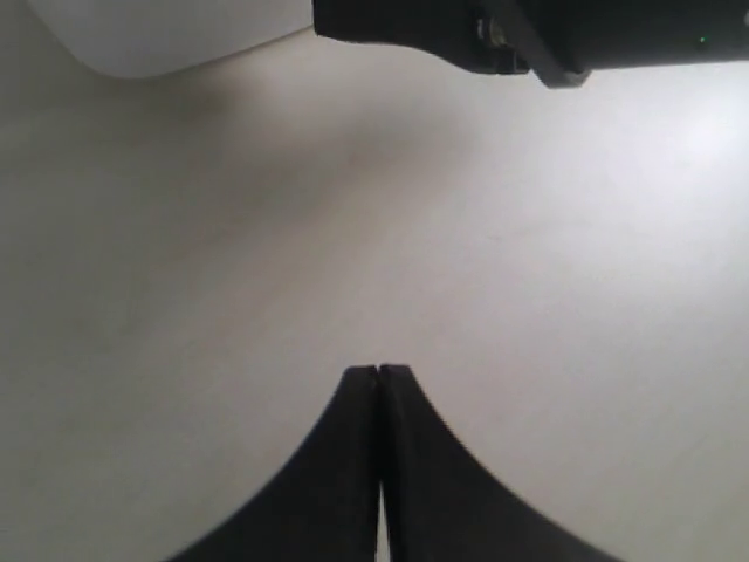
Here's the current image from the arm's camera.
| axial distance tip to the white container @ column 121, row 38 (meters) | 0.114 |
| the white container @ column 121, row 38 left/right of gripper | left |
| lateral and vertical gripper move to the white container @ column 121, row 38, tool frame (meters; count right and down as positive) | (-0.089, -0.071) |
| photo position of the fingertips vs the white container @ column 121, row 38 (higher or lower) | lower |
